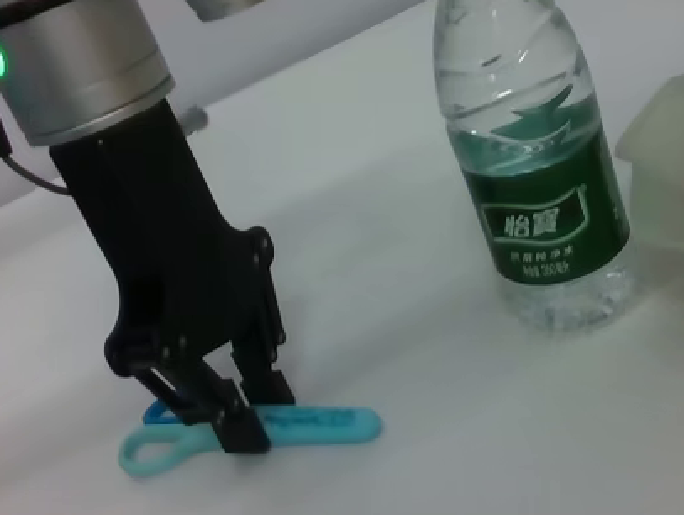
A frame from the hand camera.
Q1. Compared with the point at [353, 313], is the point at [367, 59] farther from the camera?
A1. Yes

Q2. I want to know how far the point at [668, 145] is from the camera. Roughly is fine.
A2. 428 mm

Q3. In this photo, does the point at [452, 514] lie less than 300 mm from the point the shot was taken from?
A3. No

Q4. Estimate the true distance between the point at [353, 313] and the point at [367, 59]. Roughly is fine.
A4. 337 mm

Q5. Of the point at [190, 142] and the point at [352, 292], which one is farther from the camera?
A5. The point at [190, 142]

